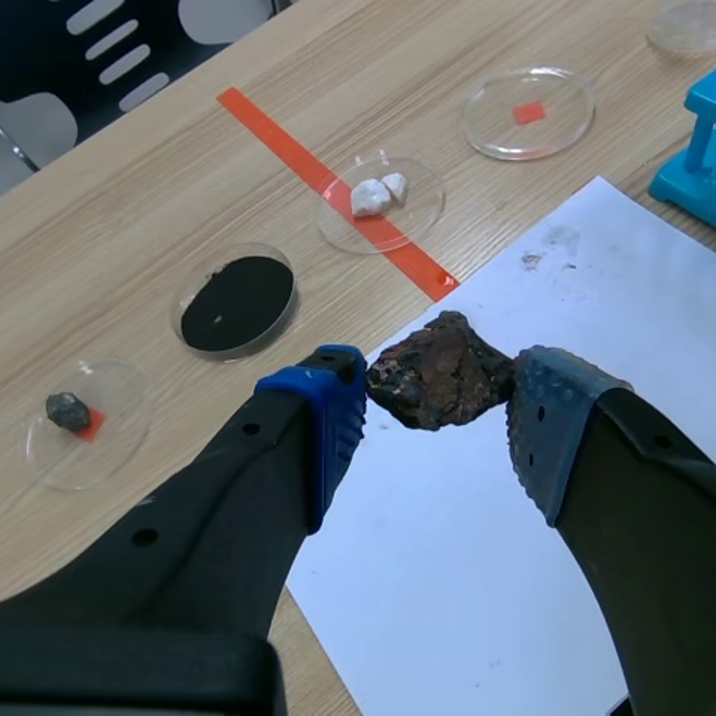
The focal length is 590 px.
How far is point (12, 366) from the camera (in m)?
0.42
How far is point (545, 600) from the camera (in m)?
0.26
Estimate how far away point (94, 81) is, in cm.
102.1
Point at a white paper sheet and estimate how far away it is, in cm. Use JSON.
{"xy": [445, 603], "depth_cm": 27.1}
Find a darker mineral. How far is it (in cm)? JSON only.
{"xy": [442, 376], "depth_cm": 14.4}
